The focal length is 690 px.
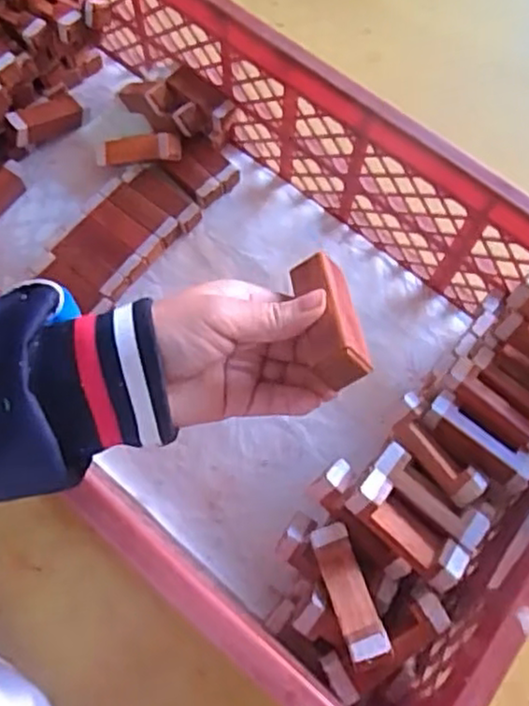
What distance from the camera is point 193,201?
606mm

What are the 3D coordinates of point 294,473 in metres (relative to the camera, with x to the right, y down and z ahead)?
(0.025, 0.090, 0.567)

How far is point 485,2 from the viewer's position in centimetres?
70.9

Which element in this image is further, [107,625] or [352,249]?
[352,249]

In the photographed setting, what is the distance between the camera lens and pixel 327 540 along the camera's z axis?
0.46 m

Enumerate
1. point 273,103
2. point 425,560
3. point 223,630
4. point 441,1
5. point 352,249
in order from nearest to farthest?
point 223,630 < point 425,560 < point 273,103 < point 352,249 < point 441,1

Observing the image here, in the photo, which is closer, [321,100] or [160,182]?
[321,100]

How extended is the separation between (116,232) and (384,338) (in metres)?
0.25

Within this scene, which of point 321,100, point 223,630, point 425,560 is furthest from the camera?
point 321,100

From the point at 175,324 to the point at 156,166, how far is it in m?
0.34

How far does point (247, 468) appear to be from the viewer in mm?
568

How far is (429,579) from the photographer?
44.3 centimetres

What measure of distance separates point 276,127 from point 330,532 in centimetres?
32.5

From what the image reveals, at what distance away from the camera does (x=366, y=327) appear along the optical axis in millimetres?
596

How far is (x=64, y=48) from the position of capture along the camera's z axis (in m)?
0.60

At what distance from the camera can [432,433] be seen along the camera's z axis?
482 mm

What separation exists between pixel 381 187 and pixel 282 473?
0.24 meters

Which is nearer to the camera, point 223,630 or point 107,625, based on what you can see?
point 223,630

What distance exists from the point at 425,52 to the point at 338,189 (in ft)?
0.78

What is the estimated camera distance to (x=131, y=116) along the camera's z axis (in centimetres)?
65.1

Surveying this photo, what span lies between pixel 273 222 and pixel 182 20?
0.19m

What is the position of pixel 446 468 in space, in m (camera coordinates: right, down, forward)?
(0.121, 0.073, 0.471)

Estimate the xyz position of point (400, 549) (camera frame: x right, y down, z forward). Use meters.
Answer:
(0.085, 0.117, 0.448)
